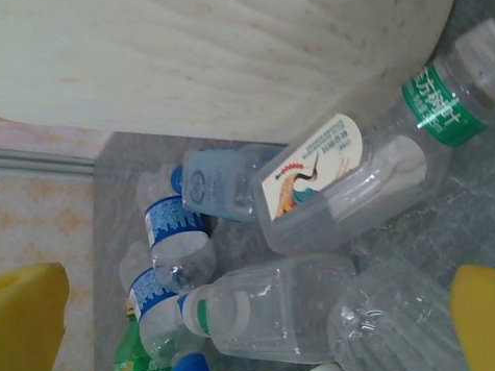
Question: To slide the green bottle at pixel column 135, row 368 toward the centre of the photo, which side of it should you push on, right or left?
Answer: Left.

Question: Would the green bottle at pixel column 135, row 368 take up more of the picture if it were relocated to the white-labelled bottle at pixel column 346, row 176's position?
Answer: Yes.

Question: If a divider were set up midway between the white-labelled bottle at pixel column 346, row 176 and the green bottle at pixel column 135, row 368, which compartment would the white-labelled bottle at pixel column 346, row 176 end up in, from the camera's view: left or right?
Answer: Right.

Question: If you swept your eyes up from the bottom edge of the picture, which of the green bottle at pixel column 135, row 368 or the white-labelled bottle at pixel column 346, row 176 would you come to first?
Answer: The green bottle.

Question: Which side of the image, right or left, is nearer to the white-labelled bottle at pixel column 346, row 176?
Answer: Right.

